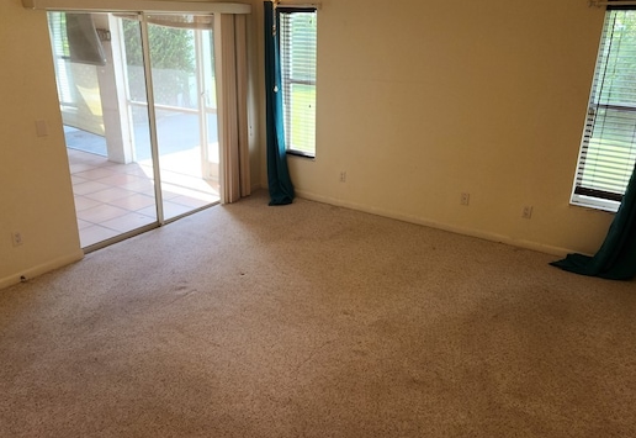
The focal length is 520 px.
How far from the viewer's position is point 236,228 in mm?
4923

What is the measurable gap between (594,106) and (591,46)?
0.46 meters

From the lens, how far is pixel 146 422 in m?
2.52

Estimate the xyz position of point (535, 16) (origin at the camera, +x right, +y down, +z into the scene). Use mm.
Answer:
(1683, -1565, 4035)

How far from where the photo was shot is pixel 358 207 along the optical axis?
215 inches

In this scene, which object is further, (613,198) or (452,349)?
(613,198)

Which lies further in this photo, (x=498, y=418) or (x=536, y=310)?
(x=536, y=310)

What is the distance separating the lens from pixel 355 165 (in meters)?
5.31

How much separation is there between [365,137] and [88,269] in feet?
9.18

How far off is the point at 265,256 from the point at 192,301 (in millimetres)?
894

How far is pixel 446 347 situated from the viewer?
125 inches

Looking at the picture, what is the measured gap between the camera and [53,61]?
12.1 feet

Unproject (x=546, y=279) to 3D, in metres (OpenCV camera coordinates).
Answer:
(1.77, 0.47, 4.05)

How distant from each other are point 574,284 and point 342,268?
70.0 inches

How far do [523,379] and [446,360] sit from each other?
1.37 feet

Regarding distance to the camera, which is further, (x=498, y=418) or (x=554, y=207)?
(x=554, y=207)

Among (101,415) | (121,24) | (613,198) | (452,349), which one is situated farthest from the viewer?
(121,24)

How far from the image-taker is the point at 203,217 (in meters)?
5.18

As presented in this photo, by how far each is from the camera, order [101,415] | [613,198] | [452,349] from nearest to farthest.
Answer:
[101,415] → [452,349] → [613,198]

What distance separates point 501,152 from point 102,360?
3481mm

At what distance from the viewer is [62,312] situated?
3.45 m

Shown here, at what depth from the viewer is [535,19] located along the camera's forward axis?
13.2ft

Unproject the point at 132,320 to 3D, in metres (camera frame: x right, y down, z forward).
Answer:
(-1.22, 0.66, 3.38)
